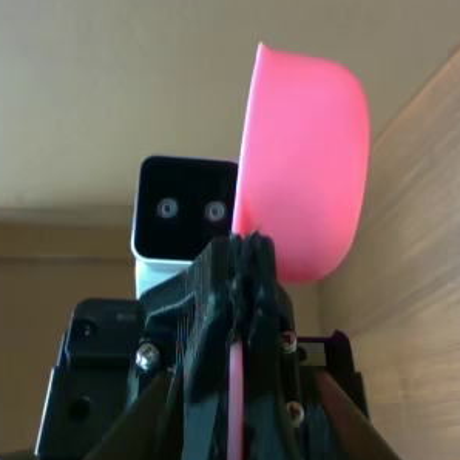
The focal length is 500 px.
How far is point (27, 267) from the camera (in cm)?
88.4
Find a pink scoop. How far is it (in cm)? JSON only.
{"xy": [306, 127], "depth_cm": 13.2}
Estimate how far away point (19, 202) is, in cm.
85.6
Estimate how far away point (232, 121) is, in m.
0.673
